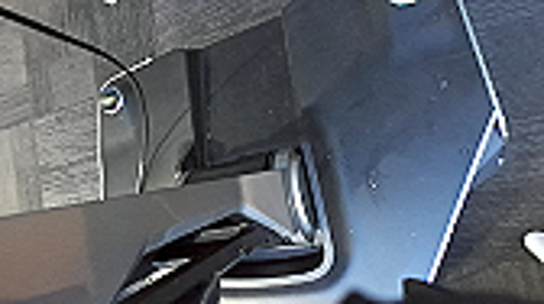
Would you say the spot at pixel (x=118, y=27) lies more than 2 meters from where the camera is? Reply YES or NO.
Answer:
NO
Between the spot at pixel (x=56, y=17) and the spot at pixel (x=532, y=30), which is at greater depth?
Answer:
The spot at pixel (x=56, y=17)
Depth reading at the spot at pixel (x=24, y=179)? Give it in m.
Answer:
1.036 meters
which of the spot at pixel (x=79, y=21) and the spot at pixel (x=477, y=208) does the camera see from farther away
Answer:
The spot at pixel (x=79, y=21)
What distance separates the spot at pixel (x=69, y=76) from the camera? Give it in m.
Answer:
0.937 meters
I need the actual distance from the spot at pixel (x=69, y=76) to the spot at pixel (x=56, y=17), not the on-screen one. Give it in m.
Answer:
0.213 meters
